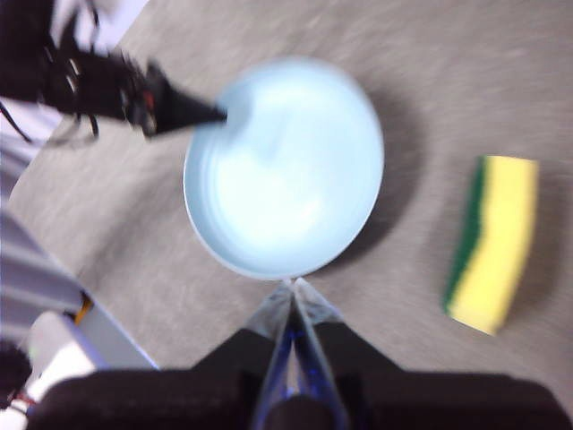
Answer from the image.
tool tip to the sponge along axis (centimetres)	9.5
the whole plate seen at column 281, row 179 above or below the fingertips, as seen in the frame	above
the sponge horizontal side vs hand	right
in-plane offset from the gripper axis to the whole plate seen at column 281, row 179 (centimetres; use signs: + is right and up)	(-1.1, -4.0)
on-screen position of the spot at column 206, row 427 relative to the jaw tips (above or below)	below
